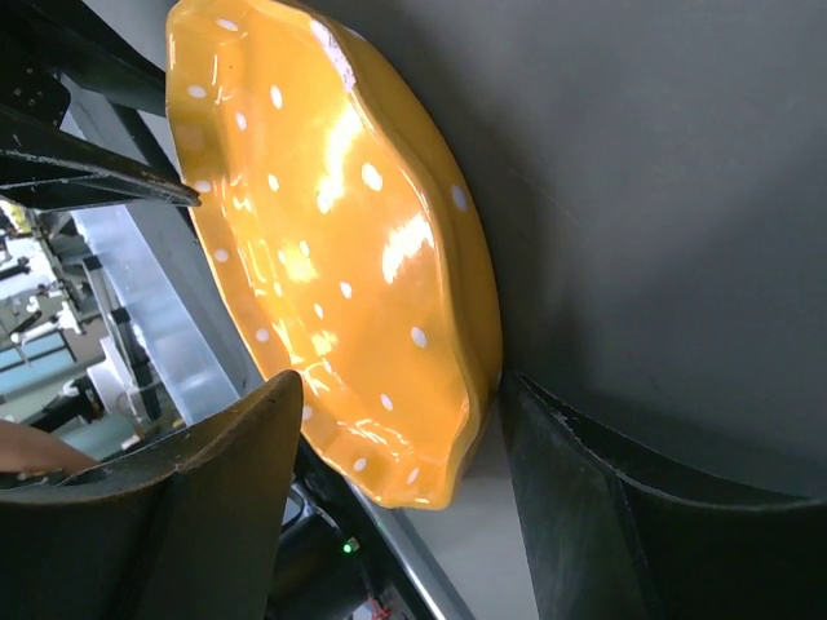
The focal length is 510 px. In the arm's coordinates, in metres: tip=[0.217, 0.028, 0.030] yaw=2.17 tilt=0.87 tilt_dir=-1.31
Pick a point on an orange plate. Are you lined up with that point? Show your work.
Orange plate: at (340, 229)
Spot straight below the gripper: (437, 361)
Gap right in the picture ≈ -0.048 m
Gap up in the picture ≈ 0.028 m
Picture right, in the arm's axes = (cos(yaw), sin(yaw)) = (cos(2.17), sin(2.17)) = (-0.564, 0.826)
Picture up, in the arm's axes = (-sin(yaw), cos(yaw)) = (-0.826, -0.564)
Move = gap right × picture right + gap up × picture up = -0.048 × (-0.564, 0.826) + 0.028 × (-0.826, -0.564) = (0.004, -0.055) m
Goal = tip + move = (0.217, 0.028) + (0.004, -0.055) = (0.221, -0.027) m
Distance to move = √(0.004² + (-0.055)²) = 0.055 m
Lined up (within 0.02 m)? 0.055 ≥ 0.02, so no
